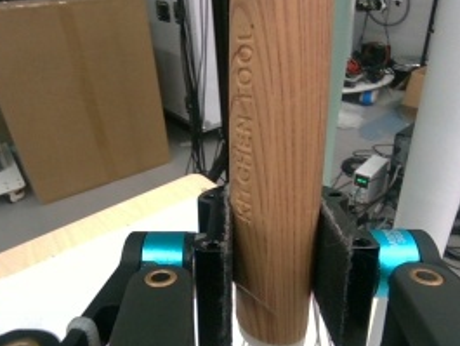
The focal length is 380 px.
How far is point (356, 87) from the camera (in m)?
2.655
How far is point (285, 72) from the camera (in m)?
0.080
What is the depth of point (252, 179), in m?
0.089
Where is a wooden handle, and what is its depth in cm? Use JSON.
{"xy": [280, 23], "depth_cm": 7.7}
